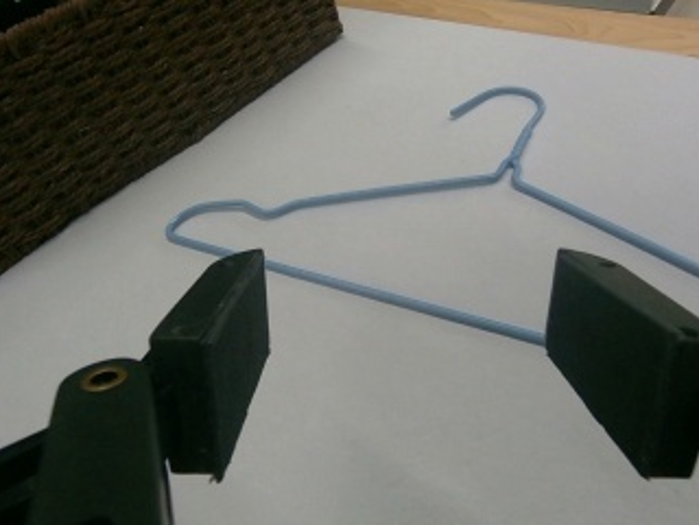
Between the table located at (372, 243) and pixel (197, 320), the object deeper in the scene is the table located at (372, 243).
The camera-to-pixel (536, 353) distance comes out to 209 mm.
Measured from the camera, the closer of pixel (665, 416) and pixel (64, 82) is pixel (665, 416).
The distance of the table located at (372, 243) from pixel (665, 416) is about 209 mm.
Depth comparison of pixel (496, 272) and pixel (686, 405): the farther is pixel (496, 272).
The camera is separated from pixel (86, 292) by 300 mm.
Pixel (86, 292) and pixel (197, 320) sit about 266 mm from each other.
